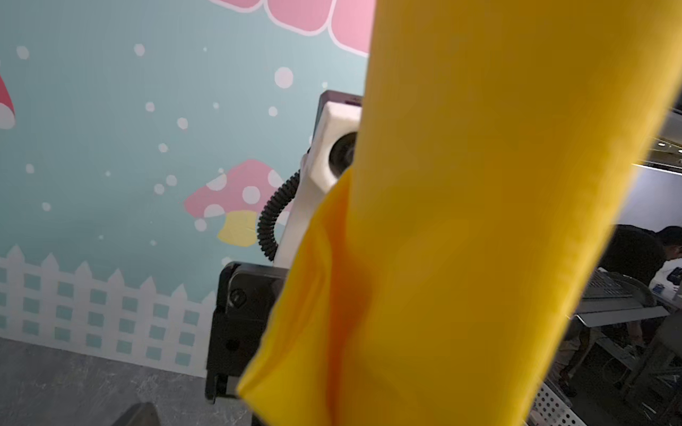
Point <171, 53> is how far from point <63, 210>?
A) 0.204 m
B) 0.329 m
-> B) 0.329 m
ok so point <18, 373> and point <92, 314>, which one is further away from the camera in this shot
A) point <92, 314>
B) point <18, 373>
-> A) point <92, 314>
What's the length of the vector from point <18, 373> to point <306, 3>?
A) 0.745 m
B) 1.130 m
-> A) 0.745 m
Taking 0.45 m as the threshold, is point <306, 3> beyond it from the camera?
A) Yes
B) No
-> A) Yes
